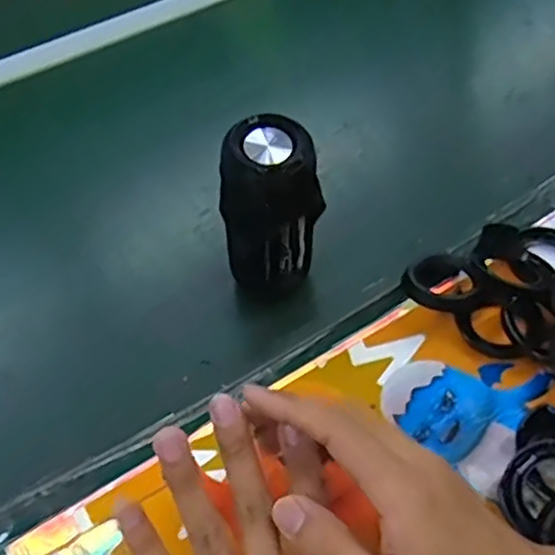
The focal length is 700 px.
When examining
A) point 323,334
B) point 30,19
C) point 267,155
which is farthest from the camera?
point 30,19

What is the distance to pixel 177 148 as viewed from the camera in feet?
3.513

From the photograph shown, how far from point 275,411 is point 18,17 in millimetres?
1295

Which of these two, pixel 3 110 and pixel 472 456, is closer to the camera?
pixel 472 456

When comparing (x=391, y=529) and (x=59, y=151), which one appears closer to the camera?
(x=391, y=529)

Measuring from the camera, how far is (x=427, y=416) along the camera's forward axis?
479 millimetres

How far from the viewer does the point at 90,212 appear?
1.079 meters

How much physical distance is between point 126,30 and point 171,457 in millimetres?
790

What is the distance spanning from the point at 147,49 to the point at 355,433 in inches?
31.18

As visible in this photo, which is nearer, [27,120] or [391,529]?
[391,529]

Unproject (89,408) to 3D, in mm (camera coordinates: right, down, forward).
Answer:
(-136, 95, 503)

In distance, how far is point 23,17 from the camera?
1.391 m

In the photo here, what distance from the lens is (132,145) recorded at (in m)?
1.058

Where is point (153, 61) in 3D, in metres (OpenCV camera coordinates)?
(-0.181, -0.315, 1.002)

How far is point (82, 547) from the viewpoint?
17.07 inches

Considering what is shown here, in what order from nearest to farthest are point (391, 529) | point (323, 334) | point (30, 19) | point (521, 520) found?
1. point (391, 529)
2. point (521, 520)
3. point (323, 334)
4. point (30, 19)

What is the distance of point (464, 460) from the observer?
18.01 inches

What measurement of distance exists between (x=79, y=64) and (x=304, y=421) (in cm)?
79.7

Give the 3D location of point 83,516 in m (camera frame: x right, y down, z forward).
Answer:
(-0.124, 0.152, 0.446)

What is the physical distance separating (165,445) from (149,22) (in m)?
0.791

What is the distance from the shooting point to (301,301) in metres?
0.593

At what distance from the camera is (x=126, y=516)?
1.196ft

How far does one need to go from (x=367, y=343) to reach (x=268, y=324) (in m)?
0.088
